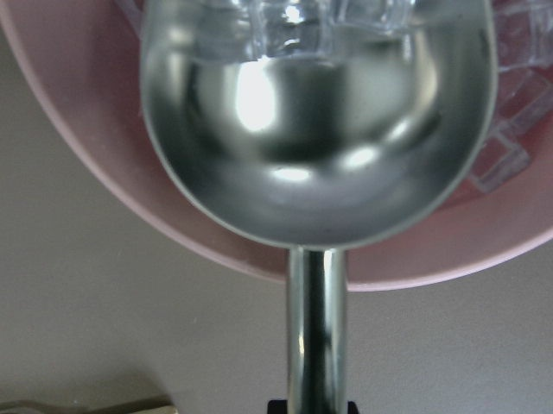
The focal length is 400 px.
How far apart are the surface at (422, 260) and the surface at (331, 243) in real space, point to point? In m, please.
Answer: 0.037
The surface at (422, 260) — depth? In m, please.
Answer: 0.125
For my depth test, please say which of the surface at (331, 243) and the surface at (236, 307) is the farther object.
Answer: surface at (236, 307)
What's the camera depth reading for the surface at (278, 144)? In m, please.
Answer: 0.121
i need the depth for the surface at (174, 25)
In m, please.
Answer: 0.114
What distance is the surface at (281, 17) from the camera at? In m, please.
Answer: 0.120
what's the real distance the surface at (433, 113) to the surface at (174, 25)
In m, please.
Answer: 0.078
